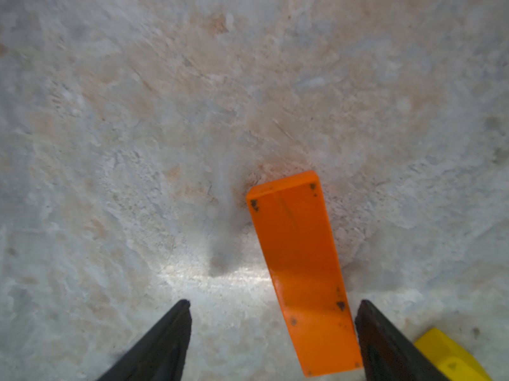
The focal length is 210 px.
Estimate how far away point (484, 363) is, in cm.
11.2
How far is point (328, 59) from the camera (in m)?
0.082
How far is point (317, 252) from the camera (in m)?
0.087
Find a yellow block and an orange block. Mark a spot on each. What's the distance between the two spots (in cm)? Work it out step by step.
Yellow block: at (449, 357), depth: about 9.5 cm
Orange block: at (286, 203), depth: about 8.3 cm
Difference in the image plane: about 9.8 cm
Depth difference = 9.5 - 8.3 = 1.2 cm
Total distance = sqrt(difference in the image plane^2 + depth difference^2) = sqrt(9.8^2 + 1.2^2) = 9.9 cm
